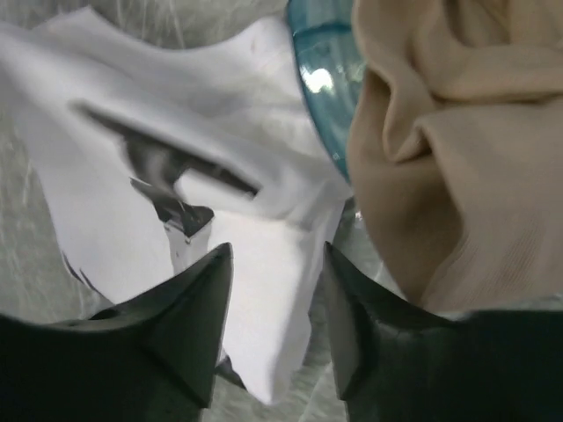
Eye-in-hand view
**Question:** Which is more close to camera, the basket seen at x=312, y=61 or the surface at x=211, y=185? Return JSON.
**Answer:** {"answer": "basket seen at x=312, y=61"}

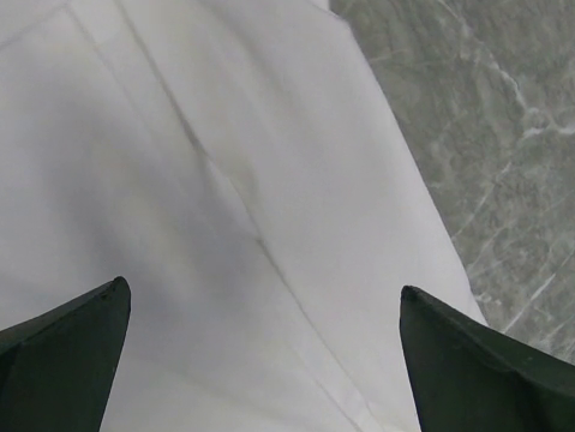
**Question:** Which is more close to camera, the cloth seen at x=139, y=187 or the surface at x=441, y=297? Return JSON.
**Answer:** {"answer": "cloth seen at x=139, y=187"}

